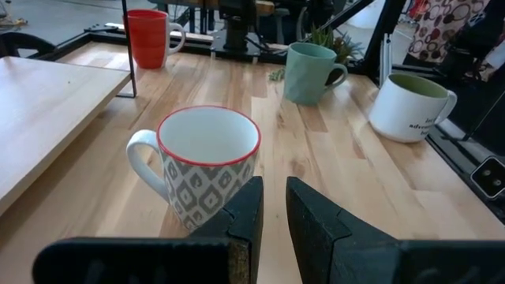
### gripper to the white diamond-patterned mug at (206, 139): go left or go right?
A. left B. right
A

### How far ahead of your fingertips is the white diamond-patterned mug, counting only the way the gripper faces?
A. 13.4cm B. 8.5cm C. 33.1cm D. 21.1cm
A

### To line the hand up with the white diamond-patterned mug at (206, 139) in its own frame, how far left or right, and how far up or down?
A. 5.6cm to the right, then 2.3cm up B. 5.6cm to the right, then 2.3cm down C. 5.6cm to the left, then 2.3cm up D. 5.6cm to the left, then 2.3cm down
D

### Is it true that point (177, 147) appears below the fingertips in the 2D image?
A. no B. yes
A

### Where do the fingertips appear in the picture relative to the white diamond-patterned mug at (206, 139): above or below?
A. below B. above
A

